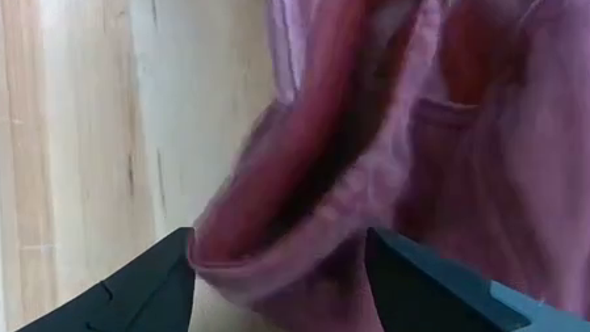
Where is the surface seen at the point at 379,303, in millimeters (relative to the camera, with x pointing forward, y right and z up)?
(99, 19, -32)

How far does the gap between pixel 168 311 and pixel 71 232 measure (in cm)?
10.5

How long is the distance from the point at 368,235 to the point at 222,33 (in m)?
0.105

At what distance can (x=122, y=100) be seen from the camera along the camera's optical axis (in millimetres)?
170

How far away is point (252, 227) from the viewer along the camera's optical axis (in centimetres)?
11.0

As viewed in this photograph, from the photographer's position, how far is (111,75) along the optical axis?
0.174m

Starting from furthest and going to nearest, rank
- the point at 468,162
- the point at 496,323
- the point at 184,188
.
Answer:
the point at 184,188
the point at 468,162
the point at 496,323

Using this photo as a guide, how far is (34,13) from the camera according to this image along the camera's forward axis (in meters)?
0.186

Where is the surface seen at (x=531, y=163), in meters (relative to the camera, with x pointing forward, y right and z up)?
(0.115, 0.059, 0.001)

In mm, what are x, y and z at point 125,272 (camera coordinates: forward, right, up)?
(76, -32, -20)

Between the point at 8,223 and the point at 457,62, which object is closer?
the point at 457,62

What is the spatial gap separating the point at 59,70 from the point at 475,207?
0.560 feet

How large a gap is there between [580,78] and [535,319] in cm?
7.5

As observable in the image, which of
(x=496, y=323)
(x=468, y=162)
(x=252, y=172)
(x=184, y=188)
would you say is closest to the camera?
(x=496, y=323)

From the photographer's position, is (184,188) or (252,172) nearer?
(252,172)

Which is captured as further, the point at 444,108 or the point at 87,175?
the point at 87,175

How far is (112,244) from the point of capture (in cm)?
15.8

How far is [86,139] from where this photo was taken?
169 mm

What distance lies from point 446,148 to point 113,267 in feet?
0.407

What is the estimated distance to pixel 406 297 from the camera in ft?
0.284

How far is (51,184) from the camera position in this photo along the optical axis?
16.8cm

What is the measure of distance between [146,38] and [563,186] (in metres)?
0.154

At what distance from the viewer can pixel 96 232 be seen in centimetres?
16.0
